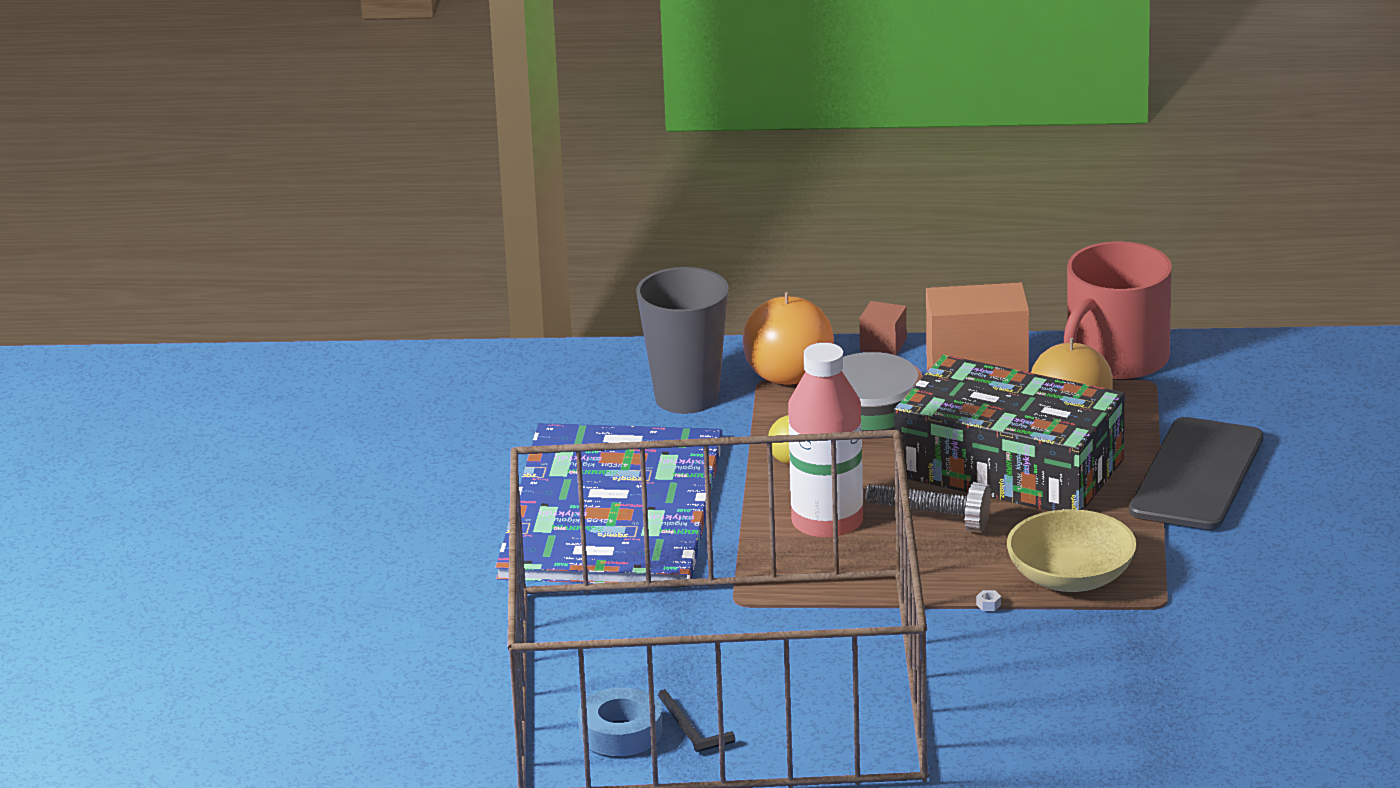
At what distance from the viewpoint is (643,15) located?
604.6 cm

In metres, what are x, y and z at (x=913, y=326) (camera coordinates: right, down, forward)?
(0.254, -0.080, 5.265)

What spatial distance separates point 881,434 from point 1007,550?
0.17m

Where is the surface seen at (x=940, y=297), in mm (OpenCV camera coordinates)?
(197, -79, 3627)

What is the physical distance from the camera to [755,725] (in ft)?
10.62

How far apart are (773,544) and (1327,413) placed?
0.51 m

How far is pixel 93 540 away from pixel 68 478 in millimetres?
102

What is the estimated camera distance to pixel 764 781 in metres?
3.16

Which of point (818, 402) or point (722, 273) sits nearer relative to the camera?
point (818, 402)

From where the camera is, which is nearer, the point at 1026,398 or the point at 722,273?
the point at 1026,398

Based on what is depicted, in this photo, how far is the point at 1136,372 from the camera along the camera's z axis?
365.1 centimetres

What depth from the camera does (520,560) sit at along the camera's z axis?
3326mm

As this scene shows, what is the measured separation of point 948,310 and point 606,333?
5.572 ft

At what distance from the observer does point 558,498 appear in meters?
3.50

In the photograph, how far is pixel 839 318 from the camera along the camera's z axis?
17.350ft

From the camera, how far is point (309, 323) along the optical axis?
532.3 cm

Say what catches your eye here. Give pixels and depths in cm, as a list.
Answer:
- bolt (942, 503): 345.0 cm
- mug (1121, 305): 361.8 cm

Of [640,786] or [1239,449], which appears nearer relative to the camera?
[640,786]
